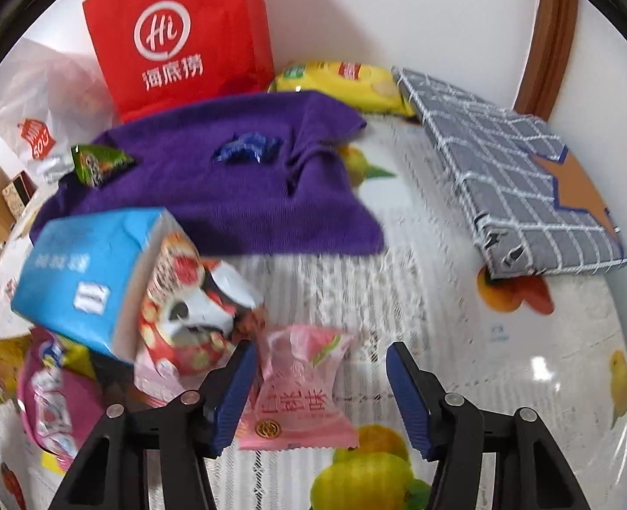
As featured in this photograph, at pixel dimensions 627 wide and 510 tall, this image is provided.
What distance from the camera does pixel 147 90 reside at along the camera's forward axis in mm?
260

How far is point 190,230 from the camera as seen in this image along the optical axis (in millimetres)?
165

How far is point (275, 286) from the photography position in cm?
16.7

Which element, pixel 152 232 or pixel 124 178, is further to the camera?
pixel 124 178

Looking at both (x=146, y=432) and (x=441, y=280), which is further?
(x=441, y=280)

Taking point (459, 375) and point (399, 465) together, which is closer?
point (399, 465)

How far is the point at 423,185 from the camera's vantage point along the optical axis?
0.715ft

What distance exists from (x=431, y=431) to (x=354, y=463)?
0.248 ft

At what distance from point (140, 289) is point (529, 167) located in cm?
37.4

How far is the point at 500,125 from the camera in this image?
0.280 metres

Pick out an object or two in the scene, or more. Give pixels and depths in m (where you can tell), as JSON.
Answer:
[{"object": "purple cloth", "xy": [228, 191], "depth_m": 0.214}, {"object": "blue candy", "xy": [246, 149], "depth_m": 0.223}, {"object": "green packet", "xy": [97, 162]}, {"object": "pink snack pouch", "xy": [300, 399]}, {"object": "tilted blue box", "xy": [84, 268]}]

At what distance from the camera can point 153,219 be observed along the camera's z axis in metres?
0.130

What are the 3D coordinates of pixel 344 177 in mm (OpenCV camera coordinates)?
(23, -59, 196)

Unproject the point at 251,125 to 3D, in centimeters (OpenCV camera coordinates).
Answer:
(-7.2, -15.2, 28.2)

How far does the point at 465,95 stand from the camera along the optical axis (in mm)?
319

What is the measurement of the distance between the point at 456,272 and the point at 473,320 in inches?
1.42

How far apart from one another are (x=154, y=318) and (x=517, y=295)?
22.5 cm

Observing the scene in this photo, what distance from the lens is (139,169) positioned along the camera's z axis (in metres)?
0.260
